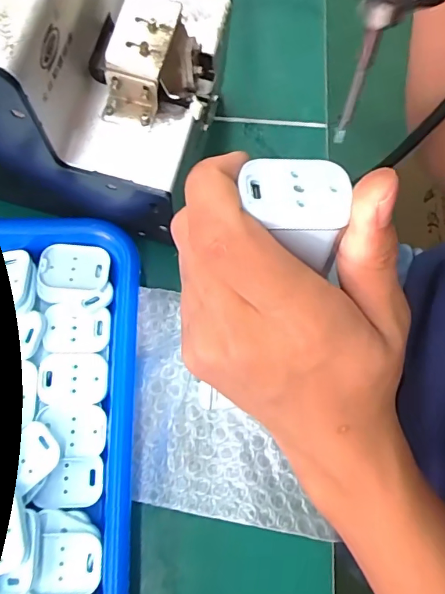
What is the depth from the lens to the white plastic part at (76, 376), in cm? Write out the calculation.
Opposite edges: (37, 379), (107, 379)
Physical size across the view ≈ 4.0 cm
Apparent size = 107 − 37 = 70 px
Focal length ≈ 460 px
Distance = focal length × physical size / apparent size = 460 × 4.0 / 70 = 26.3 cm
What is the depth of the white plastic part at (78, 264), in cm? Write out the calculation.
Opposite edges: (38, 264), (110, 269)
Physical size across the view ≈ 4.2 cm
Apparent size = √((110 − 38)² + (269 − 264)²) = 72 px
Distance = focal length × physical size / apparent size = 460 × 4.2 / 72 = 26.8 cm
